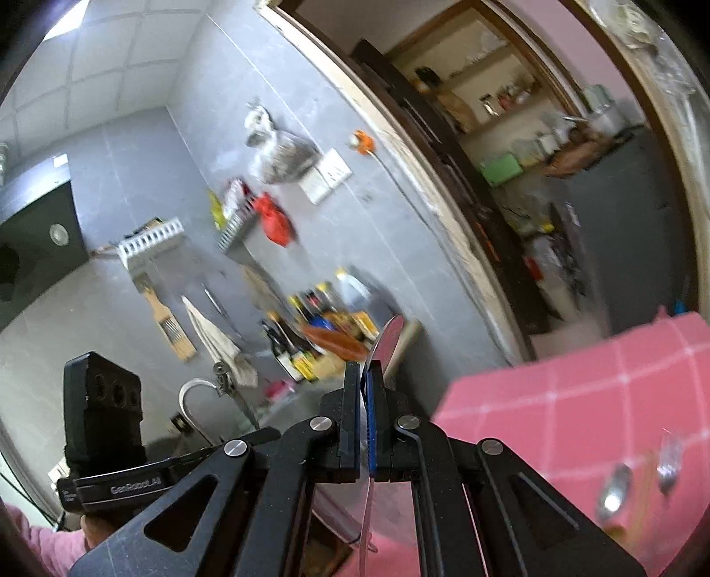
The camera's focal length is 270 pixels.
Q: Looking at this photo, what's the depth of the surface at (x=277, y=382)? Use a full sentence.
A: The surface at (x=277, y=382) is at a depth of 97.6 centimetres.
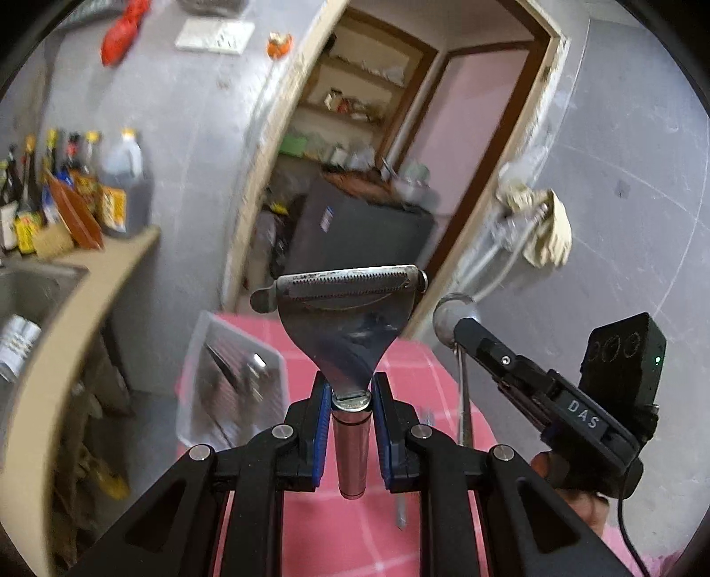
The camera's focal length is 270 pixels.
Q: Looking at this photo, what's the depth of the surface at (x=341, y=242)? Use a full sentence.
A: The surface at (x=341, y=242) is at a depth of 115.8 centimetres.
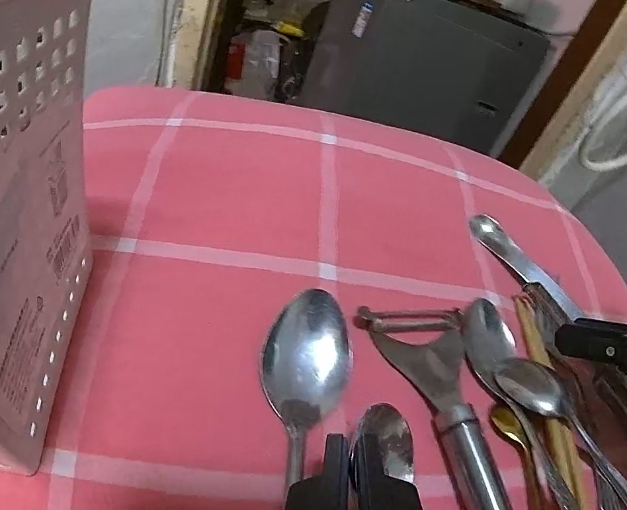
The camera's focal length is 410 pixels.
Q: Looking at this photo, what's the depth of the surface at (x=487, y=53)? Use a full sentence.
A: The surface at (x=487, y=53) is at a depth of 93.0 centimetres.
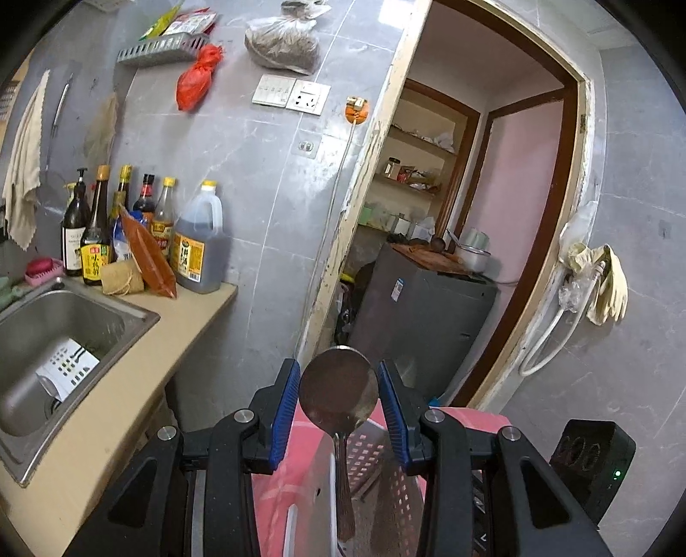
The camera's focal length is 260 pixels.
Q: Looking at this photo, what's the depth of the surface at (x=374, y=83)? Use a full sentence.
A: The surface at (x=374, y=83) is at a depth of 47.5 centimetres.
